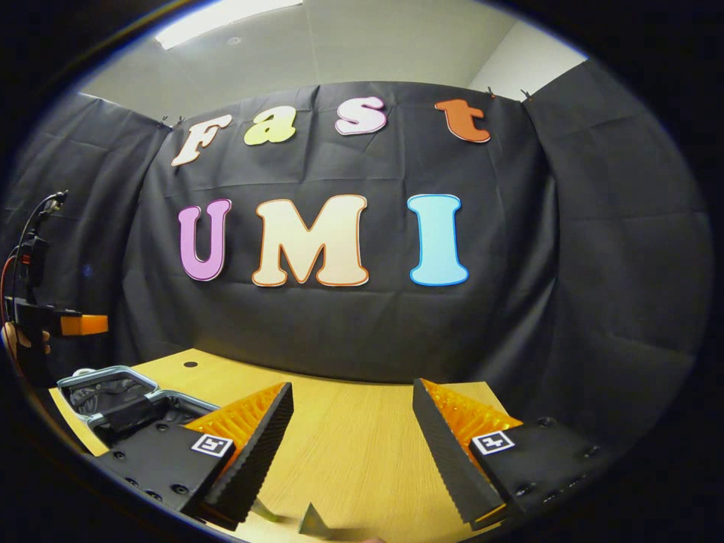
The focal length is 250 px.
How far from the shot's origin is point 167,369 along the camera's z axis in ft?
1.76

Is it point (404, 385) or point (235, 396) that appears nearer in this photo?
point (235, 396)

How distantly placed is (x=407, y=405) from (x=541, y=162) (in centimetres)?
104.2

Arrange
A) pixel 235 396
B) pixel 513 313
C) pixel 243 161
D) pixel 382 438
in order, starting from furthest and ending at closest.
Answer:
pixel 243 161 → pixel 513 313 → pixel 235 396 → pixel 382 438

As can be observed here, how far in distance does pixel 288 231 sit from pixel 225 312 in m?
0.37

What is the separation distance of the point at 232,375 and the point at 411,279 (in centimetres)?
64.1

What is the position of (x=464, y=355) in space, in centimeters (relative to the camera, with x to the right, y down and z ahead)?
(31.6, 29.0, 65.4)

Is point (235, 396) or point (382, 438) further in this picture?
point (235, 396)

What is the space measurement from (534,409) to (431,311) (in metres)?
0.65

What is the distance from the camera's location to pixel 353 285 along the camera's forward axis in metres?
0.67

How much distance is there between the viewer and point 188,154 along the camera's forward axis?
759 mm

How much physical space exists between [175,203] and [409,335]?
1044 mm

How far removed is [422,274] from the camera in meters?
0.66

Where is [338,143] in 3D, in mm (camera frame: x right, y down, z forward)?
(-77, -493, 712)

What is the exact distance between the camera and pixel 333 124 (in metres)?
0.72

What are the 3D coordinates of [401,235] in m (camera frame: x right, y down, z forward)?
(0.112, -0.115, 0.670)

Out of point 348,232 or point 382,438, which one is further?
point 348,232

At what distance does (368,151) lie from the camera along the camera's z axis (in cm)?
70.0

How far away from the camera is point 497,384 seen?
25.54 inches

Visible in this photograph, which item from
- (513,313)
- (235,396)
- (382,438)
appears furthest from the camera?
(513,313)

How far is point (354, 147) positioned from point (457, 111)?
46.0cm

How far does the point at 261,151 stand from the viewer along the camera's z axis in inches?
28.70

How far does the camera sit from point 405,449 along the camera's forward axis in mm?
364
